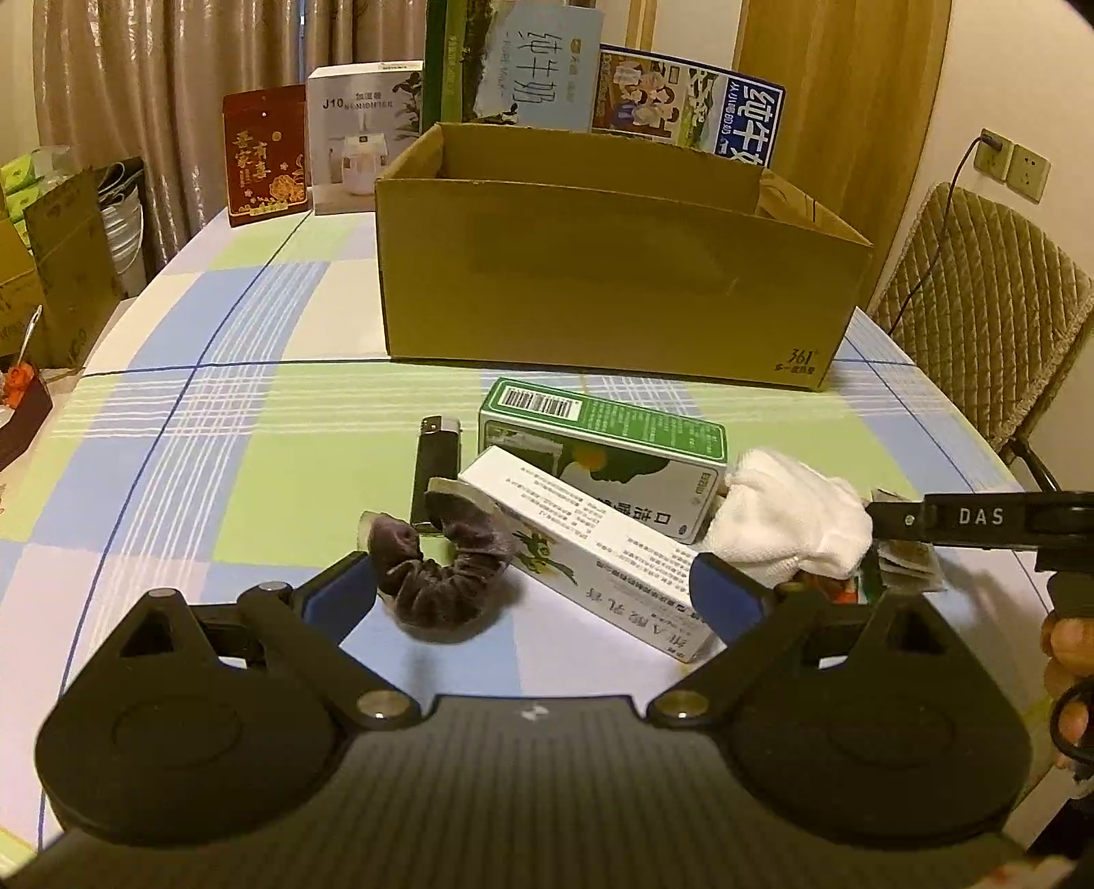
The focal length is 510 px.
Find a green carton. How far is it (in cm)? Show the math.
Position in the image: (602, 445)
Opposite edges: (479, 421), (718, 488)
Apparent size = √((718 − 479)² + (488 − 421)²) = 248 px
Physical size ≈ 11.6 cm
Distance from the camera = focal length × physical size / apparent size = 510 × 11.6 / 248 = 23.9 cm
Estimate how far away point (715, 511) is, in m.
0.24
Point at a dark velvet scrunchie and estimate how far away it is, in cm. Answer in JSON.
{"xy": [437, 567], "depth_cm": 19.7}
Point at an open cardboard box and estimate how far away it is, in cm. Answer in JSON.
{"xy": [615, 273], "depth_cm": 30.5}
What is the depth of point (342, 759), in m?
0.05
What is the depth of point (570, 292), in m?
0.32
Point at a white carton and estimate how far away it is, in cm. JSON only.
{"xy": [595, 539], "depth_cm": 20.3}
